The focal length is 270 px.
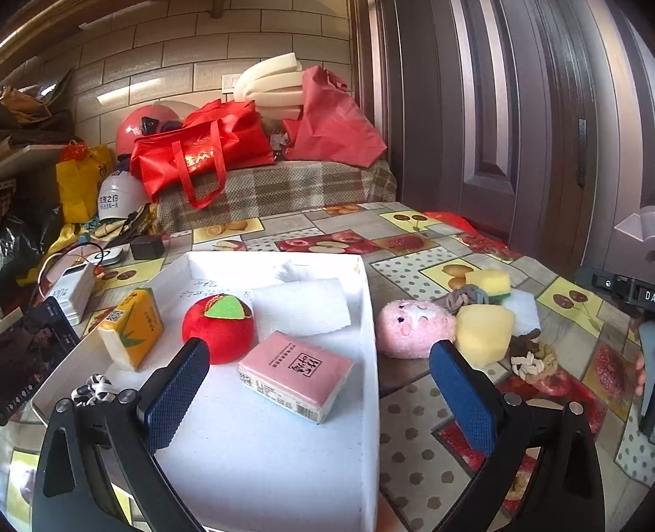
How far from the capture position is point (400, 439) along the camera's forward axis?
149mm

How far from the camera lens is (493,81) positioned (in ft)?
1.79

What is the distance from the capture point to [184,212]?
0.66 m

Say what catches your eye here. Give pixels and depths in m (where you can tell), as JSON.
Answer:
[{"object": "yellow foam chunk", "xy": [484, 333], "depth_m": 0.198}, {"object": "yellow tissue pack", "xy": [131, 329], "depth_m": 0.184}, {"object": "shallow white tray", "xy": [368, 333]}, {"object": "red plush apple", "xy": [217, 329], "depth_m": 0.189}, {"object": "pink tissue pack", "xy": [295, 374], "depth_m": 0.168}, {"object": "pink plush ball", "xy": [413, 329], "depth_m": 0.207}]

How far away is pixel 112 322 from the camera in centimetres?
16.7

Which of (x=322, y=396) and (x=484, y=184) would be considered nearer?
(x=322, y=396)

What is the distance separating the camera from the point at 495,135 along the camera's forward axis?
2.030 feet

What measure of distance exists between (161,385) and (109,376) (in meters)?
0.20

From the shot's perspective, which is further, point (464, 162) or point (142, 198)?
point (464, 162)

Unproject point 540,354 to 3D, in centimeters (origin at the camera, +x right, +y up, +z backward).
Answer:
(20.0, -8.1, -17.8)

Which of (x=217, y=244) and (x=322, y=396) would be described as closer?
(x=322, y=396)

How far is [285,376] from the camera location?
6.54 inches

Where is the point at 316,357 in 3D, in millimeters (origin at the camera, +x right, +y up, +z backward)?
(-8, -66, -183)

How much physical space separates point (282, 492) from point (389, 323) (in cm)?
15.6

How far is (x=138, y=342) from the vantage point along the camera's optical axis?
19.0cm

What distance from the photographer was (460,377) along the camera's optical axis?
79mm

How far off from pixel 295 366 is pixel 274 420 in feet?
0.14

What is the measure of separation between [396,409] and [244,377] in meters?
0.12
